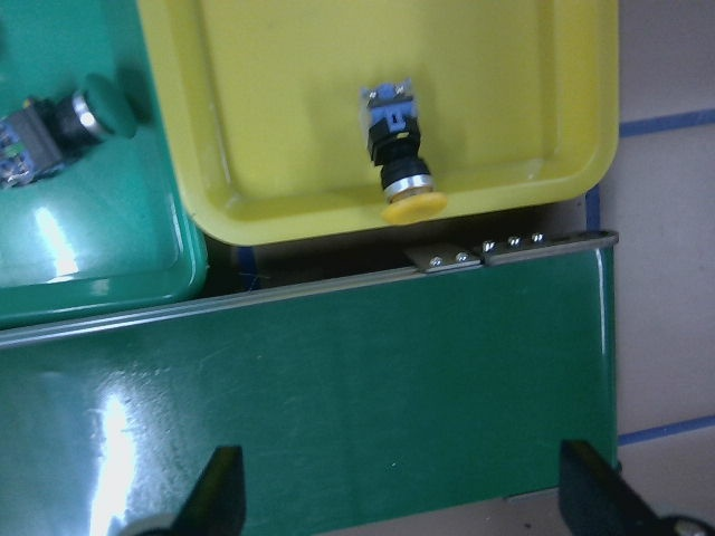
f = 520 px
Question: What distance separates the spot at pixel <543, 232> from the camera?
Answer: The spot at pixel <543, 232> sits about 35.6 cm away.

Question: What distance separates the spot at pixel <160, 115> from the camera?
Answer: The spot at pixel <160, 115> sits about 28.7 cm away.

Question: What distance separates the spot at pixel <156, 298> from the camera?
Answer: The spot at pixel <156, 298> sits about 31.1 cm away.

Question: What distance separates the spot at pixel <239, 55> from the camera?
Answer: The spot at pixel <239, 55> sits about 30.4 cm away.

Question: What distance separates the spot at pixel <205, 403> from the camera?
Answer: The spot at pixel <205, 403> sits about 28.4 cm away.

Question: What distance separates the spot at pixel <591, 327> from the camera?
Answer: The spot at pixel <591, 327> sits about 30.2 cm away.

